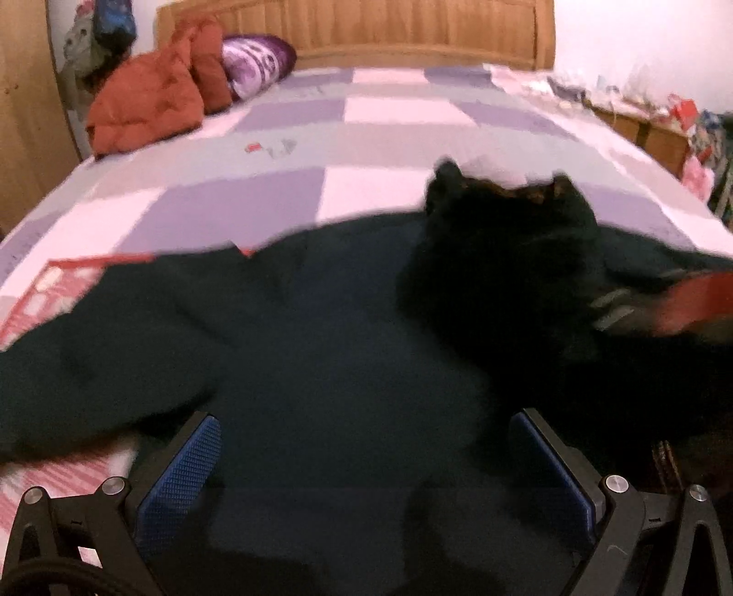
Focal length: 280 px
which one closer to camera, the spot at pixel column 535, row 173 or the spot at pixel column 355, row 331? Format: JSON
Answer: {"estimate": "spot at pixel column 355, row 331"}
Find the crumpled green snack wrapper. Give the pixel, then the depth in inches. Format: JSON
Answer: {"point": null, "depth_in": null}
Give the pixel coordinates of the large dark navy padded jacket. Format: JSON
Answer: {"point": [348, 367]}
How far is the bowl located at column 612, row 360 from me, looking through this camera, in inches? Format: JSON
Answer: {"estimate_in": null}
